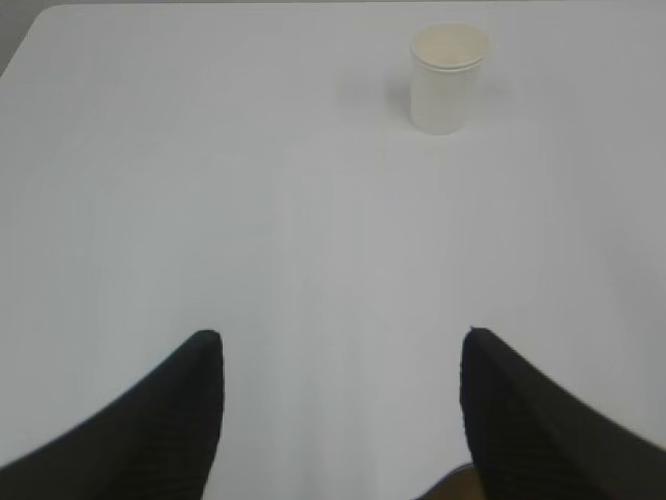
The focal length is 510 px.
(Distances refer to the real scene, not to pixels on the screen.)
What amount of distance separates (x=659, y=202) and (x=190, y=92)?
0.464 meters

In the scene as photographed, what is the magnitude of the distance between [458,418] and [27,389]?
28.7 centimetres

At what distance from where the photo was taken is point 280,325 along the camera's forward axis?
1.240ft

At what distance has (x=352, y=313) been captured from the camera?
0.385 metres

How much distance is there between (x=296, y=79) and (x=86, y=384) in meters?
0.365

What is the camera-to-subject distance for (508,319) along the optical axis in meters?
0.384

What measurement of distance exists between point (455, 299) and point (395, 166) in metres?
0.149

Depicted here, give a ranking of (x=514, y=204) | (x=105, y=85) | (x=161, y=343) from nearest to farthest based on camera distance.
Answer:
(x=161, y=343) → (x=514, y=204) → (x=105, y=85)

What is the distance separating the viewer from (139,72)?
1.846ft

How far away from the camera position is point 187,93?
0.543 meters

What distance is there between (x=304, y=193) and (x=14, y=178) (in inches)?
10.25

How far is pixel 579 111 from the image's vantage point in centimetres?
53.6

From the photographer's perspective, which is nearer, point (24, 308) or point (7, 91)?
point (24, 308)

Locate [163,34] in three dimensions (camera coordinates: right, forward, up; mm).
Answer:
(-199, 606, 233)

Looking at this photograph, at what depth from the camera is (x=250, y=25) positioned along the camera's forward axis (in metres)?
0.623

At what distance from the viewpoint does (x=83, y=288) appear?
395 mm

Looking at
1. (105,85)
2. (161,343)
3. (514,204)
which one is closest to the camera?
(161,343)

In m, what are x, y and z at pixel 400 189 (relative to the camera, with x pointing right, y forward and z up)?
(0.061, 0.465, 0.040)

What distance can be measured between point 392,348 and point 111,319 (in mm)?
207

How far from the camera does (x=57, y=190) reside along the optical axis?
45.6 centimetres

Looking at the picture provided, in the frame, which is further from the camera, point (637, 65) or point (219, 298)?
point (637, 65)

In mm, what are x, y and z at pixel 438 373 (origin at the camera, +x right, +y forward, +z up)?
(74, 358, -98)
